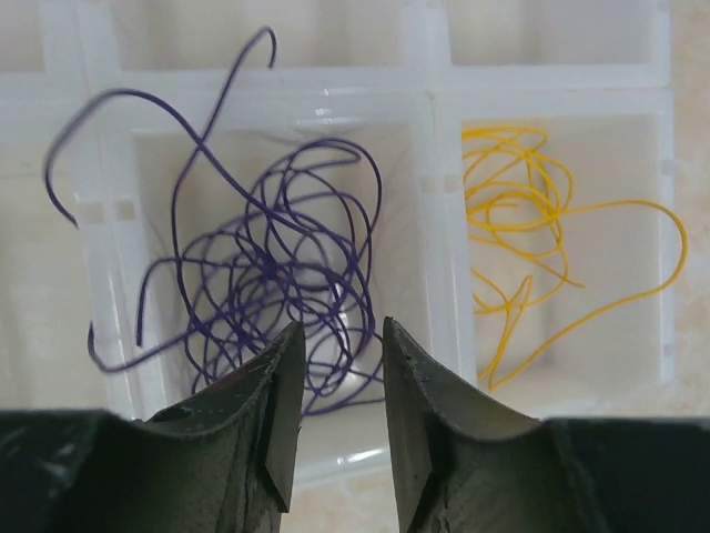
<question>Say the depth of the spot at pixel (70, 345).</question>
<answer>0.214 meters</answer>
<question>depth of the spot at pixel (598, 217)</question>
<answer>0.233 meters</answer>
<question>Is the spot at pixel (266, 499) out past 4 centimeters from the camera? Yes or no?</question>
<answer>yes</answer>
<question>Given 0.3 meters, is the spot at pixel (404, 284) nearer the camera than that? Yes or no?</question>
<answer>yes</answer>
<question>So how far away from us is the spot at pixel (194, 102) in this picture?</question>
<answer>0.148 meters</answer>
